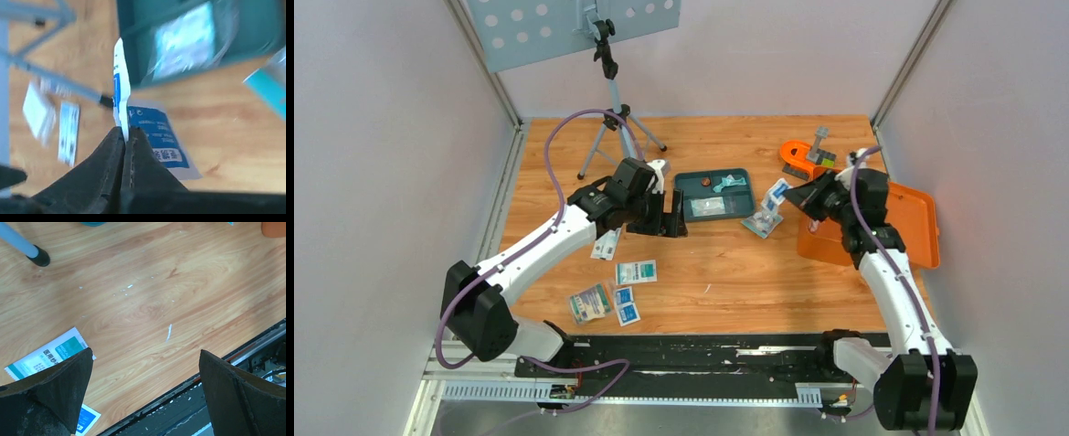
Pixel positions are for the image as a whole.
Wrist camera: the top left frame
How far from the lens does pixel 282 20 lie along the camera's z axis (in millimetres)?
301

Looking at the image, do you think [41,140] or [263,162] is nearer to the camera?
[263,162]

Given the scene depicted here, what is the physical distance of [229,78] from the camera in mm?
361

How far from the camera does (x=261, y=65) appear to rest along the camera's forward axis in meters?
0.333

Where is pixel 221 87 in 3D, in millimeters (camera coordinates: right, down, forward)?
(81, -20, 369)

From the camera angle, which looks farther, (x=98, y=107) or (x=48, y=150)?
(x=48, y=150)

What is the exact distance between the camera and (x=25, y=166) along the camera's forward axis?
2.448ft

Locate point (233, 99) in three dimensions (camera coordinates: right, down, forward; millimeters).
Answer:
(91, -8, 358)

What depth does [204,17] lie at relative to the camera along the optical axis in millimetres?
375

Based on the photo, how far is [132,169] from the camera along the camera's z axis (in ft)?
0.314

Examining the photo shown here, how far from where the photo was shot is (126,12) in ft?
1.528

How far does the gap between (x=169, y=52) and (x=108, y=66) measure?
5.33 inches

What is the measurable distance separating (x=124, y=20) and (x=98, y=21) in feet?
0.305

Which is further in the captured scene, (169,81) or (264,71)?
(169,81)

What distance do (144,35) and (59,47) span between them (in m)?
0.243

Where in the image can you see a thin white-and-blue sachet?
(119, 86)

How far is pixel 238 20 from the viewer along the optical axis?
1.136ft

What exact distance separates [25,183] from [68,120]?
229mm
